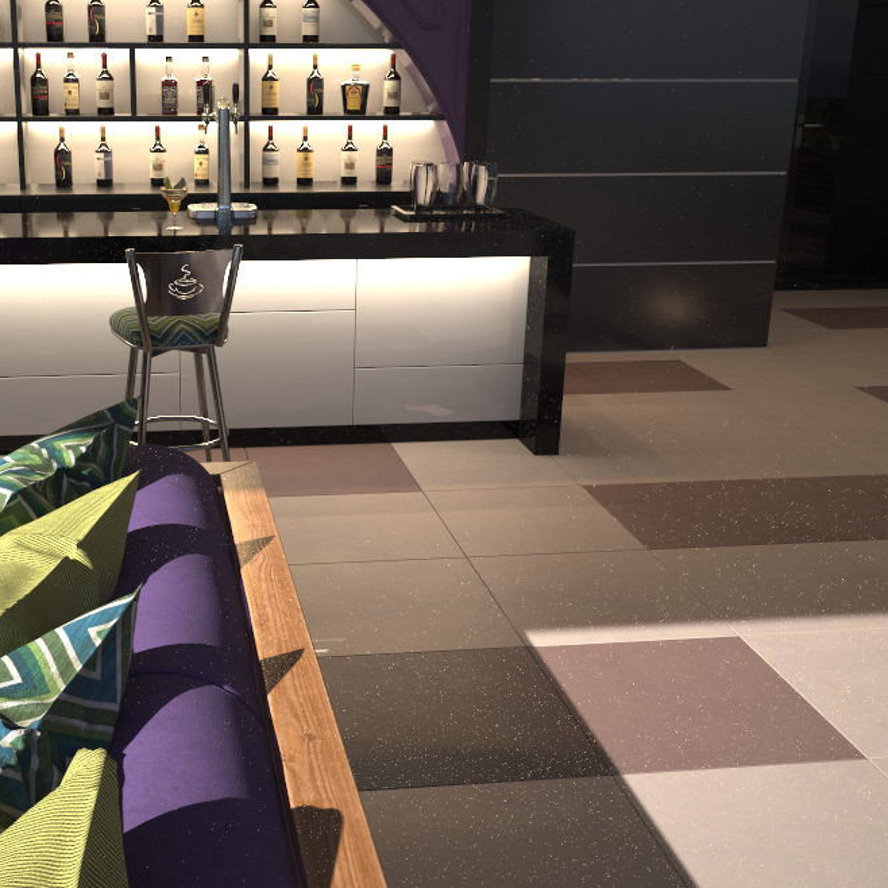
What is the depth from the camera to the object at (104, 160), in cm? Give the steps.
Opposite edges: (102, 125), (104, 186)
Physical size across the line of sight ≈ 30.7 cm
Size in pixels = √((104 - 102)² + (186 - 125)²) = 61 px
Focal length ≈ 1190 px
Depth = focal length · physical size / size in pixels = 1190 · 30.7 / 61 = 598.9 cm
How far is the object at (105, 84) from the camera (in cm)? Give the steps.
Opposite edges: (104, 53), (105, 116)
Physical size across the line of sight ≈ 30.9 cm
Size in pixels = √((105 - 104)² + (116 - 53)²) = 63 px
Depth = focal length · physical size / size in pixels = 1190 · 30.9 / 63 = 583.7 cm
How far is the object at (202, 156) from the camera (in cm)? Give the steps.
Opposite edges: (201, 123), (201, 188)
Physical size across the line of sight ≈ 32.7 cm
Size in pixels = 188 - 123 = 65 px
Depth = focal length · physical size / size in pixels = 1190 · 32.7 / 65 = 598.7 cm
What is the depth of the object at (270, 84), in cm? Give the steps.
Opposite edges: (270, 54), (270, 115)
Physical size across the line of sight ≈ 30.7 cm
Size in pixels = 115 - 54 = 61 px
Depth = focal length · physical size / size in pixels = 1190 · 30.7 / 61 = 598.9 cm
